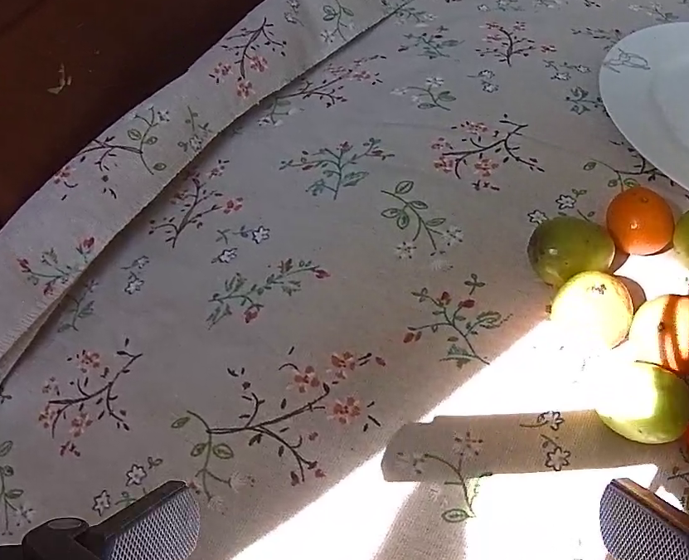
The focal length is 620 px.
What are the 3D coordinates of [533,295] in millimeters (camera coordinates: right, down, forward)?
(78, 6, 248)

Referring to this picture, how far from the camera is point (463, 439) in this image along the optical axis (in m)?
0.214

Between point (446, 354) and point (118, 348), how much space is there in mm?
145

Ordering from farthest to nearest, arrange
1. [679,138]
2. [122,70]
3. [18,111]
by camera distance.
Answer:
[122,70] → [679,138] → [18,111]

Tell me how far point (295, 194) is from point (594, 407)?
17.5 cm

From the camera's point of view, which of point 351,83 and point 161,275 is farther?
point 351,83

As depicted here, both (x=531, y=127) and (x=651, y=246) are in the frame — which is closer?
(x=651, y=246)

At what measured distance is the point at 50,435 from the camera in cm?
24.3

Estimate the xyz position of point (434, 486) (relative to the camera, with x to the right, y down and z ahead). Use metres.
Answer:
(0.031, 0.071, 0.205)

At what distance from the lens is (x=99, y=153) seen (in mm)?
294

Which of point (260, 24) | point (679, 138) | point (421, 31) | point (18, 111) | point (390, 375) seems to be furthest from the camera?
point (421, 31)

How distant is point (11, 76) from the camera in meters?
0.254

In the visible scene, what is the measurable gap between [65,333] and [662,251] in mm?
279

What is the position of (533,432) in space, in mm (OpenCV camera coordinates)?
(68, 55, 211)

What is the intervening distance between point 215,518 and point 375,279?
0.389 ft

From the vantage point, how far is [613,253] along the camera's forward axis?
23.7 cm

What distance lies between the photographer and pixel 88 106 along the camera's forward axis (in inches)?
11.90

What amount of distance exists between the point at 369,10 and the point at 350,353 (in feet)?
0.899

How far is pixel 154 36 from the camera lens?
0.321 metres

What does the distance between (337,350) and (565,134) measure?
0.168m

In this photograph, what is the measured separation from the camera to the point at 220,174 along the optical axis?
1.094ft

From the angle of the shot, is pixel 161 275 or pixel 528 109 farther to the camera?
pixel 528 109

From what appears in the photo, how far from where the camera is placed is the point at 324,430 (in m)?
0.225
